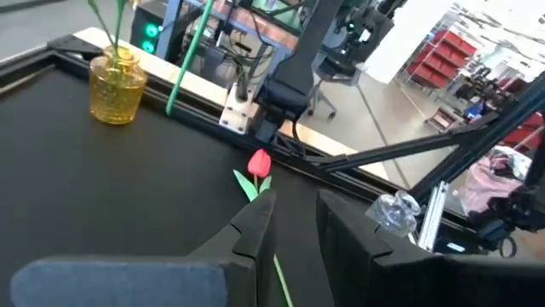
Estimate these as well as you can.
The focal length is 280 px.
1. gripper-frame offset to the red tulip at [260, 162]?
It's 3.4 centimeters left, 10.9 centimeters down and 32.4 centimeters forward in the gripper's frame.
